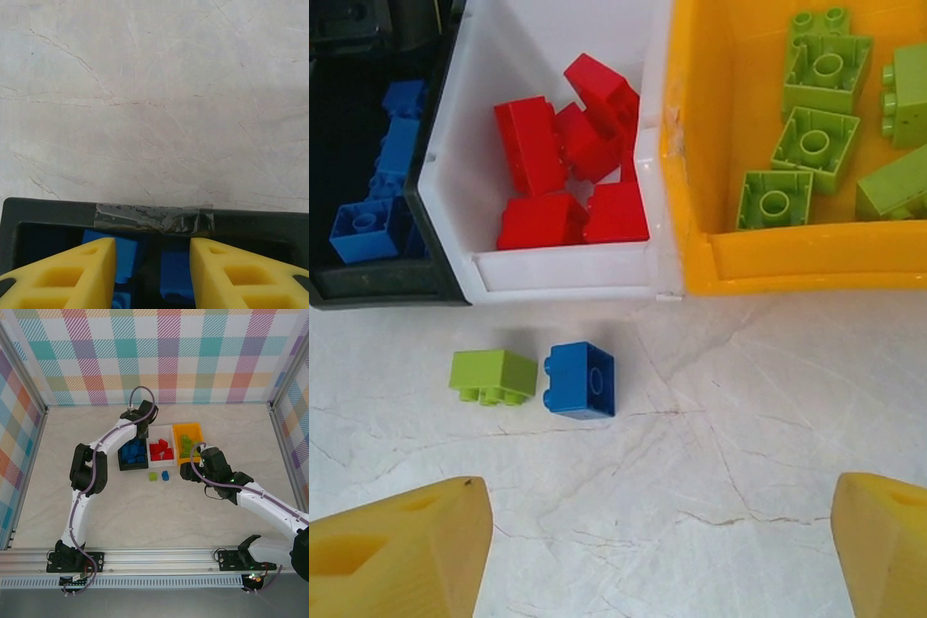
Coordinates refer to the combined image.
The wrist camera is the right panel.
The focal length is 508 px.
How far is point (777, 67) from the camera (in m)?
0.280
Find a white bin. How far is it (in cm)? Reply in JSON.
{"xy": [562, 272], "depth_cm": 23.7}
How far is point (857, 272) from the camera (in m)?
0.193
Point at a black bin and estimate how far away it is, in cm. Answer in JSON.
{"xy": [325, 275], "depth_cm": 29.4}
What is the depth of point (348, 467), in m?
0.301
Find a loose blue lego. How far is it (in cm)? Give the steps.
Pixel: (582, 380)
Edges: (578, 343), (578, 416)
Apparent span = 416 − 343 = 73 px
Real span ≈ 3.4 cm
Depth = focal length × real span / apparent span = 508 × 3.4 / 73 = 23.7 cm
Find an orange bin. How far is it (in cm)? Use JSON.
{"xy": [832, 257], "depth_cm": 19.4}
